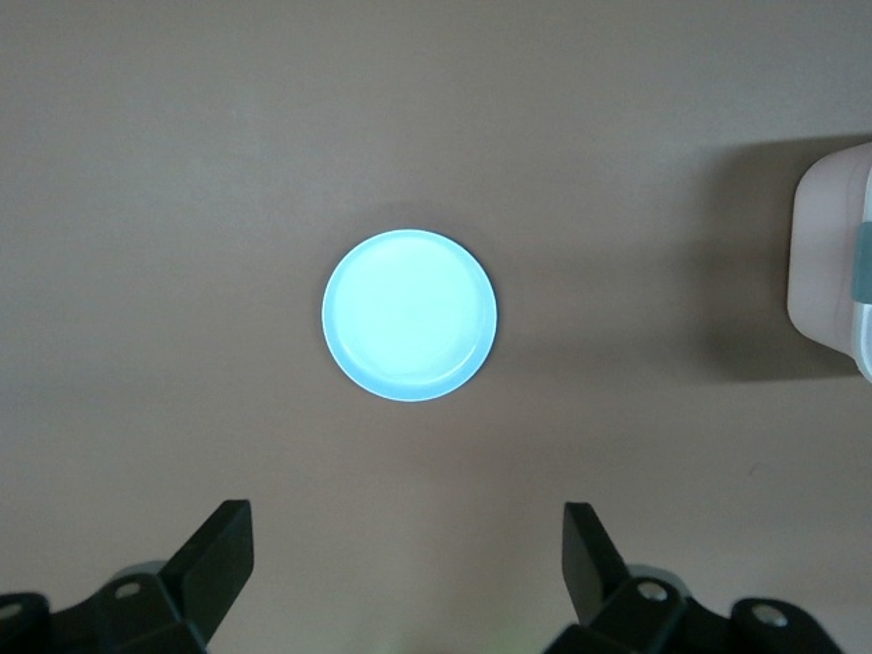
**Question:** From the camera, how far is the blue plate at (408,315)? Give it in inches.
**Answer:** 22.7 in

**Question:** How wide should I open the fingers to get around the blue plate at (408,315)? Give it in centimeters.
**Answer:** 18.8 cm

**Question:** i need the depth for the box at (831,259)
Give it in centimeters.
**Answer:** 47.6 cm

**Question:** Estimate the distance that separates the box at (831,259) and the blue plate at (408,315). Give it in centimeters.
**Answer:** 40.7 cm

